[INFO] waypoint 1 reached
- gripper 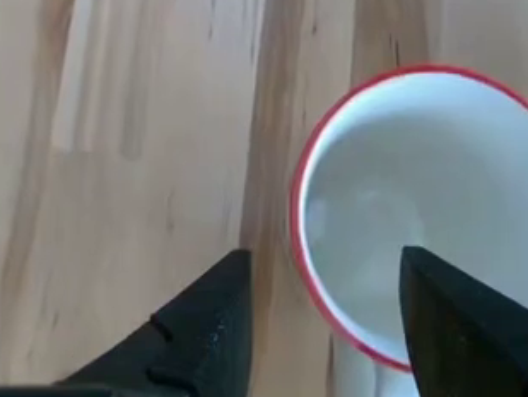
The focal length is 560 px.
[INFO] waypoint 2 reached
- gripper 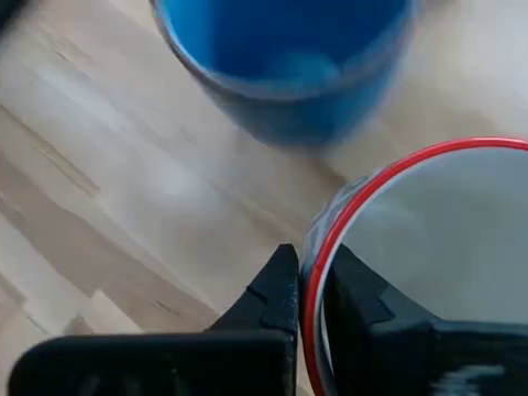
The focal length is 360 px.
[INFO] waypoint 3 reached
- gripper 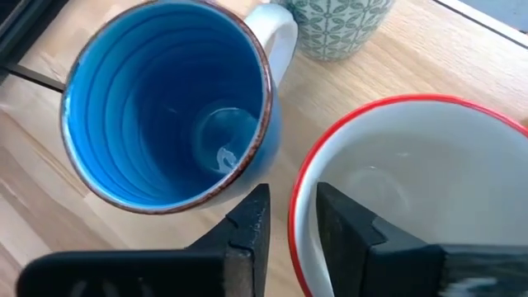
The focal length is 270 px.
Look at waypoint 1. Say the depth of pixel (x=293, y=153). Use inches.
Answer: About 10.1 inches
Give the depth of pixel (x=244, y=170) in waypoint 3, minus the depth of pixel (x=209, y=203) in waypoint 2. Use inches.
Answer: -6.4 inches
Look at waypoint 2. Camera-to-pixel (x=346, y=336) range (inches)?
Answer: About 2.7 inches
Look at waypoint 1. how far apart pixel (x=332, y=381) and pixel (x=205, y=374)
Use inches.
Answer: About 7.7 inches
